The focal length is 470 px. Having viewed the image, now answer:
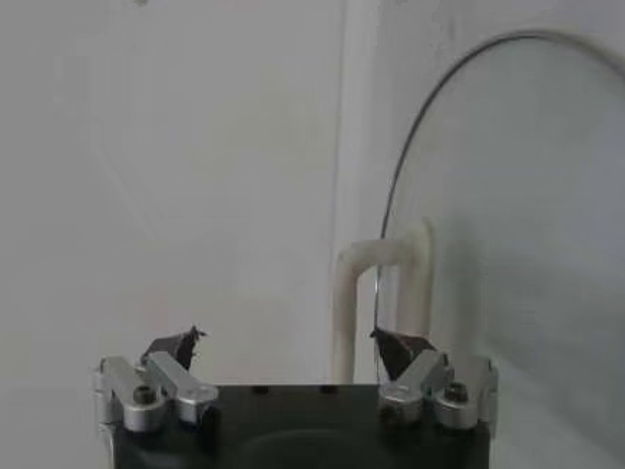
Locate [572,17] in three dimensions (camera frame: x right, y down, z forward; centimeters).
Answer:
(9.2, -7.7, 17.9)

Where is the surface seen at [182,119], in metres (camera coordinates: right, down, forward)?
(-0.153, -0.135, 0.542)

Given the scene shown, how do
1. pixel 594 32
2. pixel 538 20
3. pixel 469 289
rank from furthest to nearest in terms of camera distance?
pixel 469 289
pixel 538 20
pixel 594 32

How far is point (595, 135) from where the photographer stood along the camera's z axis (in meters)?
0.17

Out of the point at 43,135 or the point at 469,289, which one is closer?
the point at 469,289

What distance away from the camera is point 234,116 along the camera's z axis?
1.821 feet

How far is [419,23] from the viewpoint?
0.33 meters

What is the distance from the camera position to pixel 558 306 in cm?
18.2

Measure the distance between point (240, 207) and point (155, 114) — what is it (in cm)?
14.7

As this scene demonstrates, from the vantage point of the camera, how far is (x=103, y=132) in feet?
1.71

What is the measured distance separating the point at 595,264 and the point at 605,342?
25mm

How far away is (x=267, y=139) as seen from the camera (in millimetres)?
565

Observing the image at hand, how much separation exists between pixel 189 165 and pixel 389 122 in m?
0.26

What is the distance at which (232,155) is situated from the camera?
1.827 ft

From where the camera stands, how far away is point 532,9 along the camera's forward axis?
0.20 metres

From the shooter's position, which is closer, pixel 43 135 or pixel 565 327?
pixel 565 327

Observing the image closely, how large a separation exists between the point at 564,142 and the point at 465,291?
0.09m

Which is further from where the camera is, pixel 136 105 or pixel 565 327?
pixel 136 105

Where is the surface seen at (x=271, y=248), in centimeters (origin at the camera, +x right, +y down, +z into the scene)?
(-5.1, 1.7, 57.5)

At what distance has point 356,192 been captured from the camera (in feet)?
1.64

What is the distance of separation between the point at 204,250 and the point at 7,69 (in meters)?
0.30

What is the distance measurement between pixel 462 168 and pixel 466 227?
0.102ft

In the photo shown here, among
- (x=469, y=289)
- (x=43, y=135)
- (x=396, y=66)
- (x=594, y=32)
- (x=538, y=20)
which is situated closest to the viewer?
(x=594, y=32)
